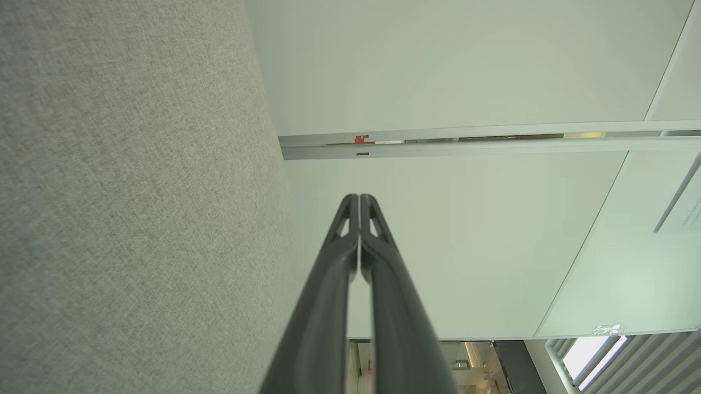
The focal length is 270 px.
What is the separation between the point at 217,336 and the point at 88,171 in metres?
0.175

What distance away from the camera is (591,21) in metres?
0.543

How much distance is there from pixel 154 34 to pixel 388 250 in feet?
0.706

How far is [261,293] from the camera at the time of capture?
0.319 m

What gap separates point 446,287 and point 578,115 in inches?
28.13

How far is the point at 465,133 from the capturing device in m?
0.703

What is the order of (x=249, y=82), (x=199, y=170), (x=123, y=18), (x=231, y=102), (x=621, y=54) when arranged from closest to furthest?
(x=123, y=18), (x=199, y=170), (x=231, y=102), (x=249, y=82), (x=621, y=54)

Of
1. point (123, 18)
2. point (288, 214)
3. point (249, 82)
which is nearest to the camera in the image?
point (123, 18)

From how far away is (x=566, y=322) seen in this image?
1106mm

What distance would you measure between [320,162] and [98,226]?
65.7 cm

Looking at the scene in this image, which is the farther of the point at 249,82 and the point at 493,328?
the point at 493,328

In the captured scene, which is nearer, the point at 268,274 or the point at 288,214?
the point at 268,274

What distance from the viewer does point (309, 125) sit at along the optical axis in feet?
2.371

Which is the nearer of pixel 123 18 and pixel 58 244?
pixel 58 244

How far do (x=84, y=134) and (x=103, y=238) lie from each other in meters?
0.057

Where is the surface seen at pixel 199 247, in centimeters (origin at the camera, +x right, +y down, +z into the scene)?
(-12.4, 4.9, 21.4)

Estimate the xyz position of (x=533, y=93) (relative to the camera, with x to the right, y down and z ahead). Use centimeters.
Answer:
(44.2, -22.7, 63.3)

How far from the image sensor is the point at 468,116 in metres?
0.679

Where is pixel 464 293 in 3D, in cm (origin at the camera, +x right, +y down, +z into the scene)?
(45.0, 41.8, 104.1)

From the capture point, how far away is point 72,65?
125mm

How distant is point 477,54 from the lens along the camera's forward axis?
600 millimetres

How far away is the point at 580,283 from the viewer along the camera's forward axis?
0.980 meters

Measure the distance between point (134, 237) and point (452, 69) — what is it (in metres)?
0.670
